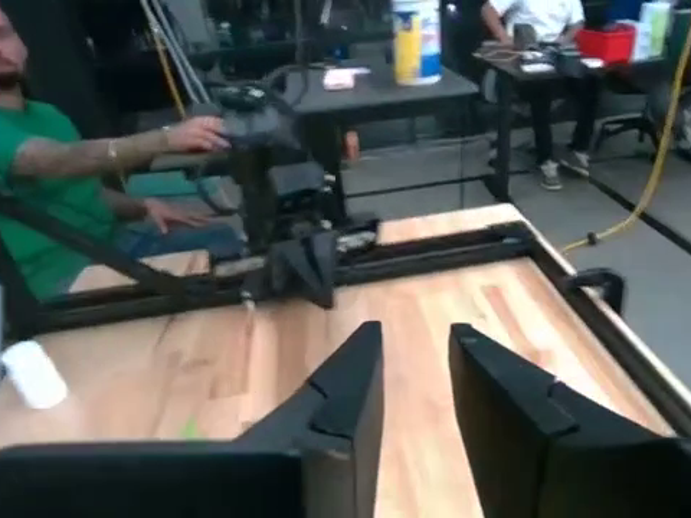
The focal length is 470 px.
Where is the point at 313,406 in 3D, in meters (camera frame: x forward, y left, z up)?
(0.067, 0.005, -0.021)

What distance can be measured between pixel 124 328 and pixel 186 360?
13.9cm

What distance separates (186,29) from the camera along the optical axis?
3.176 metres

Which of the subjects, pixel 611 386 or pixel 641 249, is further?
pixel 641 249

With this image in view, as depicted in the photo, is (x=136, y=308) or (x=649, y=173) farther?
(x=649, y=173)

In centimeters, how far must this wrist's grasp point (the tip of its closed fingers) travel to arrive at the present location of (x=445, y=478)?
34.2

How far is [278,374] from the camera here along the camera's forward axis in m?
0.540

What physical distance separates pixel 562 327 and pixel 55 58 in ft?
10.684

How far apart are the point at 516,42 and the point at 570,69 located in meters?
0.561

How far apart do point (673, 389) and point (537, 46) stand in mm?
2393

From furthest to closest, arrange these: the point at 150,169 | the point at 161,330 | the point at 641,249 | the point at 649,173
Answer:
the point at 649,173 → the point at 641,249 → the point at 150,169 → the point at 161,330

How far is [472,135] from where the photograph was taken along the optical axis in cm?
341.7

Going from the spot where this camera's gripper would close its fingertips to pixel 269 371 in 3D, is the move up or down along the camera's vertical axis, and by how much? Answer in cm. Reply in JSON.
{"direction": "down", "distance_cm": 11.2}

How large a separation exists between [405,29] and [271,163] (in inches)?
29.57

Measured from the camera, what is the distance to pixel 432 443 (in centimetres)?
42.9

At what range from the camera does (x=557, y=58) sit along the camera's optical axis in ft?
7.014

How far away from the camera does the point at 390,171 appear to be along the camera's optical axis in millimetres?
3220

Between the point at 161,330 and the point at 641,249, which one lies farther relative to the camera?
the point at 641,249

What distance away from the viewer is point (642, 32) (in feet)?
6.550

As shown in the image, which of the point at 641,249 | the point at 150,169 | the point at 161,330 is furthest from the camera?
the point at 641,249

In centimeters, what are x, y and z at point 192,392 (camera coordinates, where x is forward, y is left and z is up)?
(53.8, 17.2, -15.0)

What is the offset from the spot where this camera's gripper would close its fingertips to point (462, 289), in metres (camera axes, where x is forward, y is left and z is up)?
(0.518, -0.141, -0.023)

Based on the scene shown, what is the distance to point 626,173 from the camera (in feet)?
9.074

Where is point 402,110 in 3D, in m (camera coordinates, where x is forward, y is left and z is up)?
(1.069, -0.132, 0.342)

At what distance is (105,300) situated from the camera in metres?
0.718

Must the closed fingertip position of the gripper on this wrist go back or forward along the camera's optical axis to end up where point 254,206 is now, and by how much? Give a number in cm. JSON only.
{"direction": "forward", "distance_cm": 38.2}

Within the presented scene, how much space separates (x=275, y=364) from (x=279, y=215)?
0.187 m
